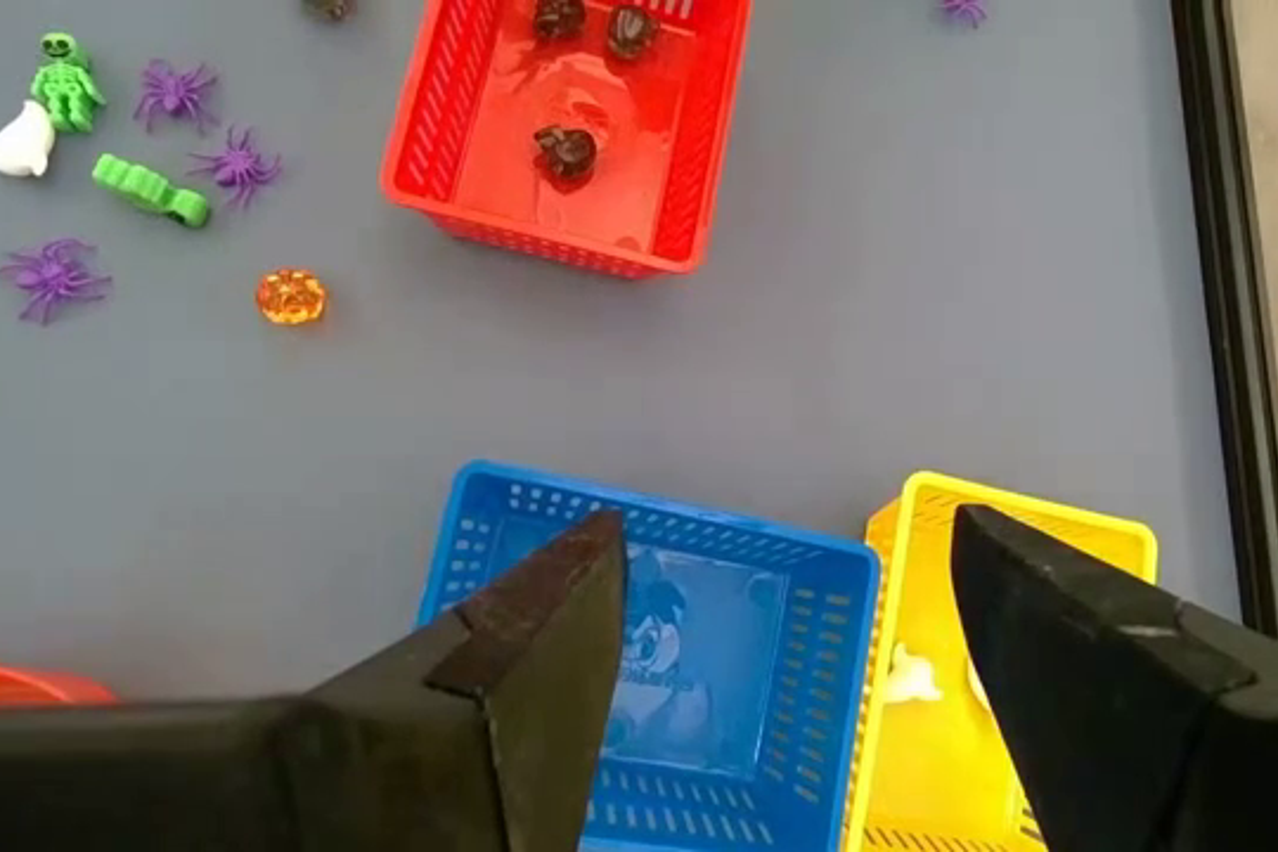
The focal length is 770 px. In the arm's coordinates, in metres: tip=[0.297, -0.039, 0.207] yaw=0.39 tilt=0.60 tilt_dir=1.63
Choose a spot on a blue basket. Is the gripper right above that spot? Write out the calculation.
Blue basket: at (647, 512)
Where the gripper would land: (625, 572)
Gap right in the picture ~ 0.002 m
Gap up in the picture ~ 0.020 m
Picture right, in the arm's axes = (cos(yaw), sin(yaw)) = (cos(0.39), sin(0.39)) = (0.925, 0.380)
Picture up, in the arm's axes = (-sin(yaw), cos(yaw)) = (-0.380, 0.925)
Move = gap right * picture right + gap up * picture up = 0.002 * (0.925, 0.380) + 0.020 * (-0.380, 0.925) = (-0.006, 0.019) m
Goal = tip + move = (0.297, -0.039) + (-0.006, 0.019) = (0.291, -0.020) m
Length of the move = sqrt((-0.006)**2 + 0.019**2) = 0.01992 m
Lined up (within 0.02 m)? 0.01992 < 0.02, so yes
